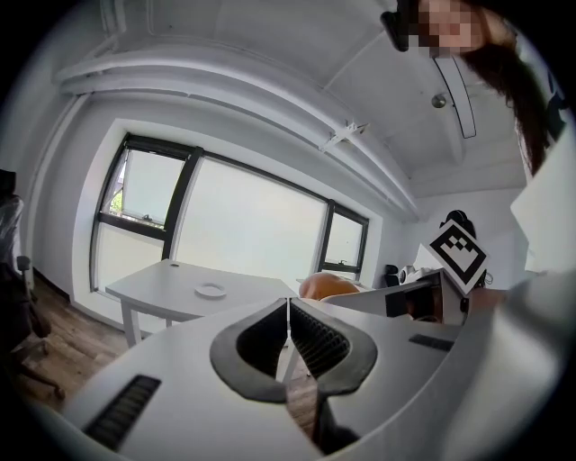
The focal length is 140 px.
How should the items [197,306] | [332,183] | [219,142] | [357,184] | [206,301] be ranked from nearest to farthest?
[197,306]
[206,301]
[219,142]
[332,183]
[357,184]

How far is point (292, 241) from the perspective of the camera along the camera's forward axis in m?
1.58

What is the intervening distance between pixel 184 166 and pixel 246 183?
632 millimetres

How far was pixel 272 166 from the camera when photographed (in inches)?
48.62

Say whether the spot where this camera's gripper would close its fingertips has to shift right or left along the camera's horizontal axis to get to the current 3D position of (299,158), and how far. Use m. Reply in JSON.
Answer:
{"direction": "right", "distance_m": 0.097}

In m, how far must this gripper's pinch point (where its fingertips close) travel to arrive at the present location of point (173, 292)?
0.60

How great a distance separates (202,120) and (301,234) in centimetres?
154.1

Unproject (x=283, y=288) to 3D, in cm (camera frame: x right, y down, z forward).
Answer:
(-3.7, 39.0, 87.5)

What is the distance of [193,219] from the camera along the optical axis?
3.707 feet

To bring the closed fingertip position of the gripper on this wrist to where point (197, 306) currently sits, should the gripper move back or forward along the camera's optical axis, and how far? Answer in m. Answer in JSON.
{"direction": "forward", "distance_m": 0.290}

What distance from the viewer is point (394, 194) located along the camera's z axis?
1507mm

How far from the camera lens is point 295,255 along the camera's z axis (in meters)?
1.60

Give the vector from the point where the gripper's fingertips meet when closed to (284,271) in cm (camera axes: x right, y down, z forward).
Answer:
(-5.0, 41.9, 142.7)

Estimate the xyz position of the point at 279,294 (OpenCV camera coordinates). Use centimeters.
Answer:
(-5.2, 37.3, 74.6)

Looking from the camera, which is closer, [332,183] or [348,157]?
[348,157]

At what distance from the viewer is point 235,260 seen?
130.3 centimetres

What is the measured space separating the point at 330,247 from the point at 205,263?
4.984 ft

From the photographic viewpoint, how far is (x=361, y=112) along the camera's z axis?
152.9cm

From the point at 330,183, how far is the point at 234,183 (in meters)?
1.02

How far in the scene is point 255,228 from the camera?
54.84 inches

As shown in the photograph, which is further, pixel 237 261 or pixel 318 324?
pixel 237 261

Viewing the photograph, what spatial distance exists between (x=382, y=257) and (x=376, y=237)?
0.34 metres

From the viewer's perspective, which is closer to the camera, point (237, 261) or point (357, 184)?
point (237, 261)

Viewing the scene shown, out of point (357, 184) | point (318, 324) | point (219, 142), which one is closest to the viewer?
point (318, 324)

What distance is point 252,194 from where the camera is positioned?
1379 millimetres

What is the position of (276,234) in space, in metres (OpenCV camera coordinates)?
(-0.130, 0.041, 1.496)

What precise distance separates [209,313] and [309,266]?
1.41 m
